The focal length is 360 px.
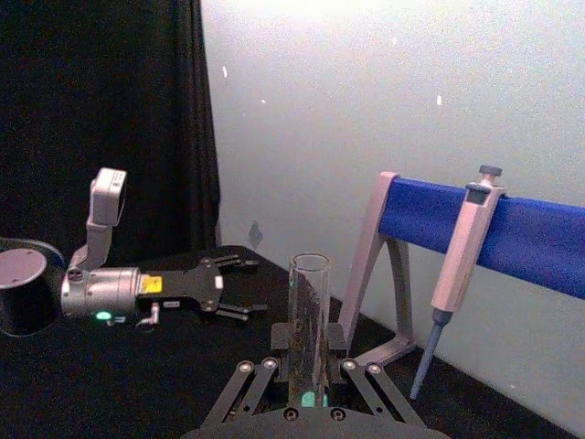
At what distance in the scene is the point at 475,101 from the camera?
439 millimetres

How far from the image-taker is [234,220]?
1.02 metres

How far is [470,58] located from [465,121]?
0.242ft

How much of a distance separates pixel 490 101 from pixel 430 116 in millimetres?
82

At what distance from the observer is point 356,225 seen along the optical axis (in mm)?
647

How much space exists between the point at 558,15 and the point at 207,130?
840 millimetres

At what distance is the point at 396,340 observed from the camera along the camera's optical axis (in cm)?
54.6

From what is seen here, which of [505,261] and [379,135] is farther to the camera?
[379,135]

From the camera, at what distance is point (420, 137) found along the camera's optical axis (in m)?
0.51

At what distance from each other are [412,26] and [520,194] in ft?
0.88

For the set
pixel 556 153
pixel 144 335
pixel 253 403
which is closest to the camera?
pixel 253 403

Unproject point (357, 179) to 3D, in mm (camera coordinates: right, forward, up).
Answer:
(117, 624, 69)

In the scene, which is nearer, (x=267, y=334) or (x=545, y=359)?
(x=545, y=359)

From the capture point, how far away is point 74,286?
1.266ft

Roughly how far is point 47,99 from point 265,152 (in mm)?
533

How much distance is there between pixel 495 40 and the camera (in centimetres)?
41.1

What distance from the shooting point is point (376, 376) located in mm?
130

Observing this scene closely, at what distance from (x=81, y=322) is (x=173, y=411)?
0.28 m

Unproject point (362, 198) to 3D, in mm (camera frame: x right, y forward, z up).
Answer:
(125, 623, 38)

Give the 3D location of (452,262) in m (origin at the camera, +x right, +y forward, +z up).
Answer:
(0.146, 0.325, -0.038)

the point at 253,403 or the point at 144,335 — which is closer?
the point at 253,403

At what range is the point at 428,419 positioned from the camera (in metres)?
0.42

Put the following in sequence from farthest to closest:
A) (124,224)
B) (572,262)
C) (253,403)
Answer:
(124,224), (572,262), (253,403)
